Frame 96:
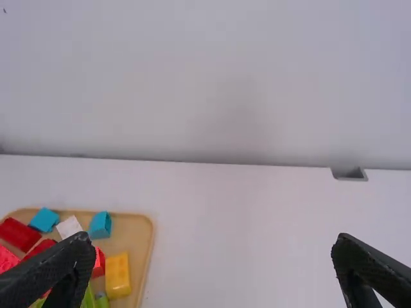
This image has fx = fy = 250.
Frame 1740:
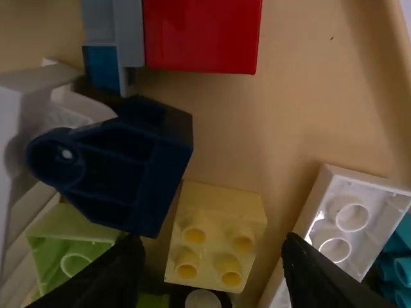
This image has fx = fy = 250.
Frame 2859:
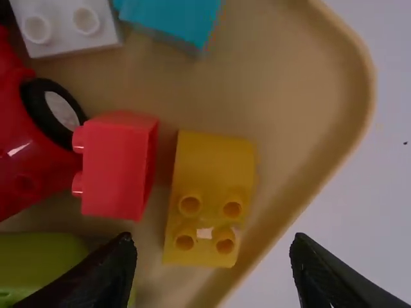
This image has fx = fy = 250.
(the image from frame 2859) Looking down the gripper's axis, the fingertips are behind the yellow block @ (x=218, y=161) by 1.6cm.
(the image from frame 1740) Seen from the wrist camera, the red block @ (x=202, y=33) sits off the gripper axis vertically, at 7.3cm up.
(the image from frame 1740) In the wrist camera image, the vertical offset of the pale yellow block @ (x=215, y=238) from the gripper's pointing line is 0.6cm up.
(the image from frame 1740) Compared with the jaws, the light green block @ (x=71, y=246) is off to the left.
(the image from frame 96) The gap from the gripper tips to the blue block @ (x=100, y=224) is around 35.7cm.
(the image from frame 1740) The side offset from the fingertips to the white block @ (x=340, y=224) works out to 5.1cm to the right.
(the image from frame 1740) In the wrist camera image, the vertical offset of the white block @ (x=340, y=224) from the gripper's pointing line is 0.5cm up.
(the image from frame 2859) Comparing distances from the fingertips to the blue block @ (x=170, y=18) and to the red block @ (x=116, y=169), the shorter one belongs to the red block.
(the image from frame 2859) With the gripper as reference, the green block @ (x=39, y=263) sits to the left.
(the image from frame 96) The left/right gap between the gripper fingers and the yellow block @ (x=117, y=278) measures 13.3cm to the left.
